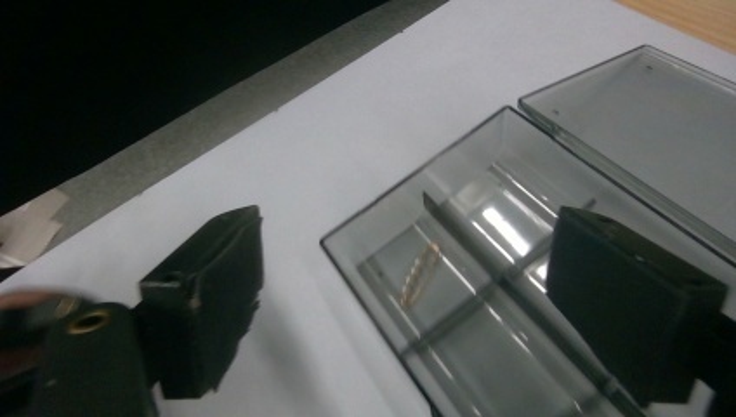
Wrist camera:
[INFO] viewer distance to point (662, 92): 230 mm.
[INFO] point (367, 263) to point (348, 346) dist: 47 mm.
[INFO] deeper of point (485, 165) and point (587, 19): Point (587, 19).
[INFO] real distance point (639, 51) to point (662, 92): 38 mm.
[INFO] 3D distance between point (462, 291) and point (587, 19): 228 mm.
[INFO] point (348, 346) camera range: 202 mm.
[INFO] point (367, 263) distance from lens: 221 mm.
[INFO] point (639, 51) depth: 248 mm.
